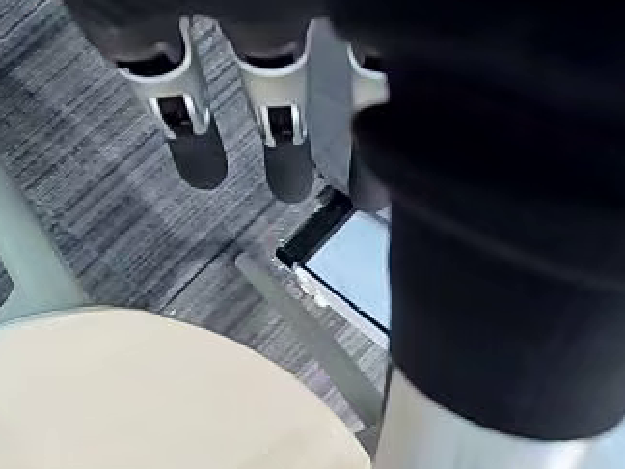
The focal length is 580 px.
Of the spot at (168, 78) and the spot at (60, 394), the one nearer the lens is the spot at (168, 78).
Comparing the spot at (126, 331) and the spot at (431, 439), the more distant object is the spot at (126, 331).
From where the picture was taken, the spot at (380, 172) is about 5.4 centimetres away.
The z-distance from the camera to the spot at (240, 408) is 29.9 centimetres.
